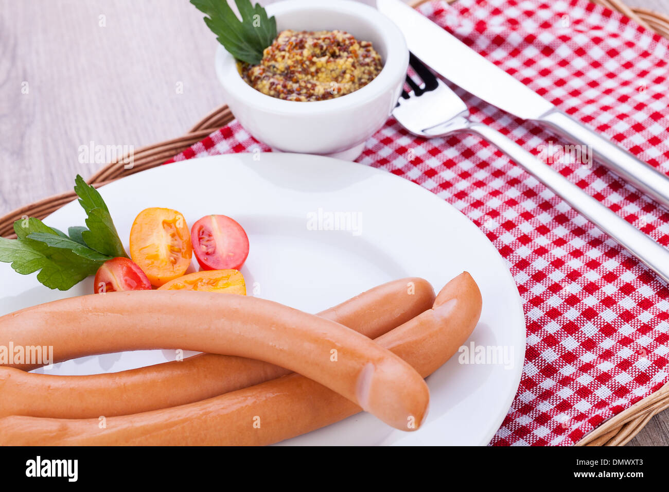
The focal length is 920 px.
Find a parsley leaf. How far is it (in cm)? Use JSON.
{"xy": [68, 246], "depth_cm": 35.3}
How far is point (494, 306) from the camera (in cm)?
34.6
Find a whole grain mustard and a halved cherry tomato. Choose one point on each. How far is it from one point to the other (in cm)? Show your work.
Whole grain mustard: pixel (313, 66), depth ≈ 39.8 cm
Halved cherry tomato: pixel (209, 282), depth ≈ 36.2 cm
Offset across the image ≈ 10.1 cm
Depth offset = 39.8 - 36.2 = 3.6 cm
Distance = √(offset across the image² + depth offset²) = √(10.1² + 3.6²) = 10.7 cm
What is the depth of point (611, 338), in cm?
35.4
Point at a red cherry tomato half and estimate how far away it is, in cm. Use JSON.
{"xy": [120, 277], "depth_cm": 35.6}
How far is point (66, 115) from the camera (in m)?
0.501
